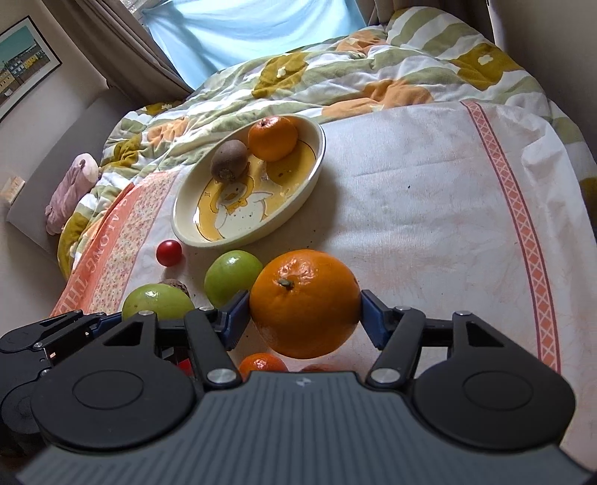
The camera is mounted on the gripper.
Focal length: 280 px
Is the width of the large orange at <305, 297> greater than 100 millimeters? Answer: no
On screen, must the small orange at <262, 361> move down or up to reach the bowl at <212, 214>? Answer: up
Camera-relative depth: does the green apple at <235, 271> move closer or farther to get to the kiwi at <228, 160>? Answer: farther
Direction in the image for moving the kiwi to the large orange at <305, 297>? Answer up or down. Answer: down
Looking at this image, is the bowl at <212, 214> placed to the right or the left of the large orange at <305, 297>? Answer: left
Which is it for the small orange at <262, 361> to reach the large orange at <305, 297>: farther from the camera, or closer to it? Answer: closer
